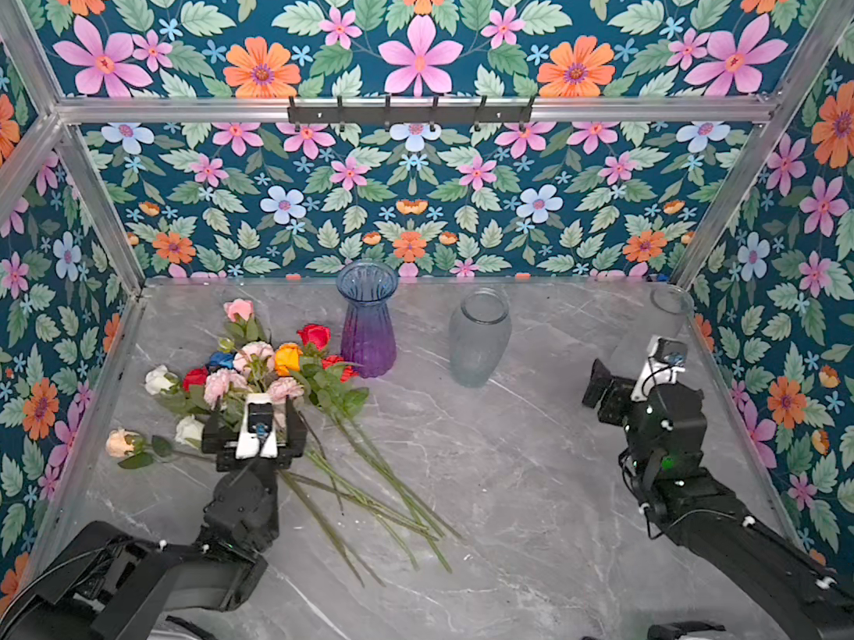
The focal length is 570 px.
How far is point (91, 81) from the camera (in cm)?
91.7
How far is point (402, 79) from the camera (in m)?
0.92
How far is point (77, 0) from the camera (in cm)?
82.4
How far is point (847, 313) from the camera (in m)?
0.84
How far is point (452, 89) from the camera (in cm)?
93.6
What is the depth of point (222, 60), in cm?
89.0
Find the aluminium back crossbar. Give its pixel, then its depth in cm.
(417, 112), 94.3 cm
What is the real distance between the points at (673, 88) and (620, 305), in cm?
42.7
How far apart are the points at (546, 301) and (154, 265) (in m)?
0.84
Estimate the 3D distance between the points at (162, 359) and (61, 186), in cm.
35.1
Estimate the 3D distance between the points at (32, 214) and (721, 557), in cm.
105.3
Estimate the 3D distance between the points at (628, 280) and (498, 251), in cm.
31.1
